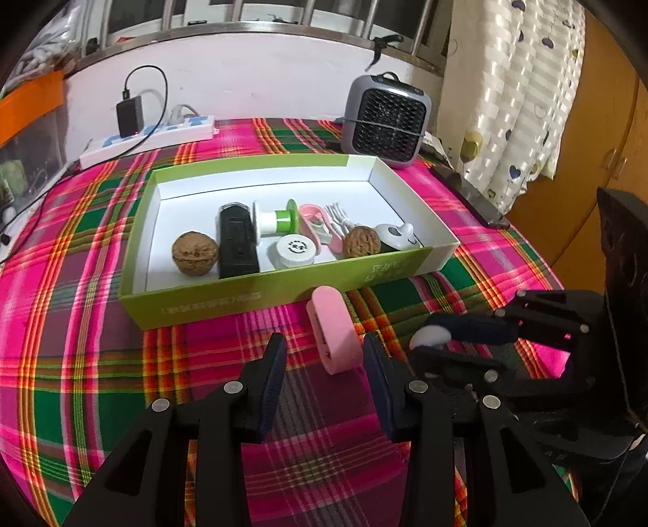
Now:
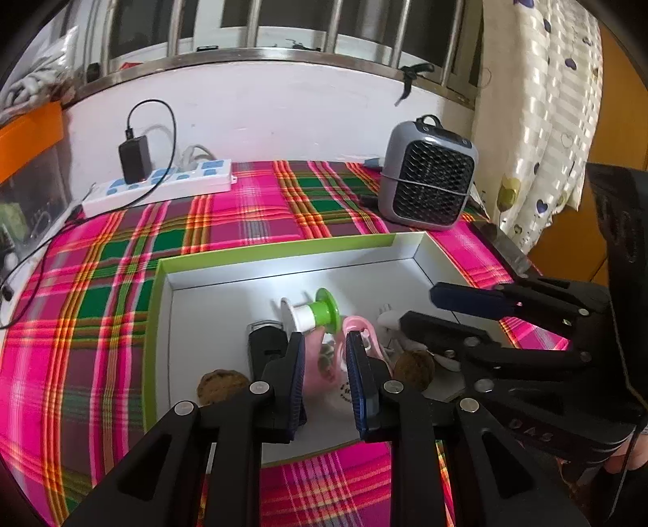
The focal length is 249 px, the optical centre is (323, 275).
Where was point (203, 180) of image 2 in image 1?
[190, 130]
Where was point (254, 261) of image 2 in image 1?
[231, 172]
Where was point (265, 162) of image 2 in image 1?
[245, 119]
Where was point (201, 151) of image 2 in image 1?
[188, 110]
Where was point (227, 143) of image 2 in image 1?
[212, 104]
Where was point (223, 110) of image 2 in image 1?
[209, 74]
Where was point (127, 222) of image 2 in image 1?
[121, 166]
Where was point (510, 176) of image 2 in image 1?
[472, 130]
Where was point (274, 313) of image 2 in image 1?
hidden
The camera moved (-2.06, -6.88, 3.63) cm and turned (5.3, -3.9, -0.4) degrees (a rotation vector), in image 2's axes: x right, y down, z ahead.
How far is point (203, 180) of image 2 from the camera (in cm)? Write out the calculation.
Match in image 1: (190, 130)
Lens distortion: too large to triangulate
Depth by eye ≈ 29.7 cm
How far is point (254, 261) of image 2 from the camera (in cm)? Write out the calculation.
Match in image 1: (231, 172)
Lens distortion: too large to triangulate
Depth by eye ≈ 19.1 cm
